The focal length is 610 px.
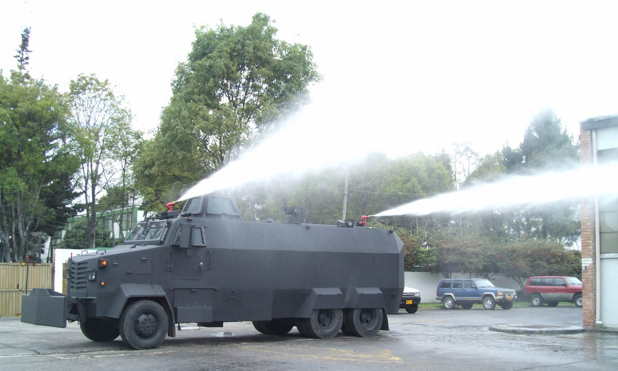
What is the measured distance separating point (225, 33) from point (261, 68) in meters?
2.23

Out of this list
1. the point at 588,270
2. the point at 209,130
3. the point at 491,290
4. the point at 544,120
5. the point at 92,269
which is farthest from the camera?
the point at 544,120

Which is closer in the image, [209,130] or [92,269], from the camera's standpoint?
[92,269]

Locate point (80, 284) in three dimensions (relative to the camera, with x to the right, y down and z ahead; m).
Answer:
(-4.70, 2.05, 12.61)

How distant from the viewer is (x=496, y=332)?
17.3 meters

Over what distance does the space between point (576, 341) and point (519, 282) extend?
28.8m

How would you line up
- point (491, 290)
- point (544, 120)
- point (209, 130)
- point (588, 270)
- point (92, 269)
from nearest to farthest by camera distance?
point (92, 269)
point (588, 270)
point (209, 130)
point (491, 290)
point (544, 120)

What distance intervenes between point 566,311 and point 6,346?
2472 cm

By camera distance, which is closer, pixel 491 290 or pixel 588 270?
pixel 588 270

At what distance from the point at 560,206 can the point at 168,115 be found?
37.7 m

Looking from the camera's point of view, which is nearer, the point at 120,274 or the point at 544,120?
the point at 120,274

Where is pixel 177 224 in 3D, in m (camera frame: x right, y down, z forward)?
(-2.87, 0.85, 13.37)

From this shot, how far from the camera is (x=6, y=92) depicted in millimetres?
31328

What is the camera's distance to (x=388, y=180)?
45.4 m

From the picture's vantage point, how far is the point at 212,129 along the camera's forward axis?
2422 centimetres

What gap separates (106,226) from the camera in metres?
58.0

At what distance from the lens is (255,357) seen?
1132cm

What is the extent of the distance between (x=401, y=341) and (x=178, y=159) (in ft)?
44.6

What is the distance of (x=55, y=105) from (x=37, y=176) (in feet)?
13.5

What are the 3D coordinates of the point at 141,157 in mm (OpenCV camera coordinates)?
(-7614, -1277, 27859)

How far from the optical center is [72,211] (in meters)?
51.0

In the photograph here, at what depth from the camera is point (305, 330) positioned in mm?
15055

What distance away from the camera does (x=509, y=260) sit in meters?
40.0
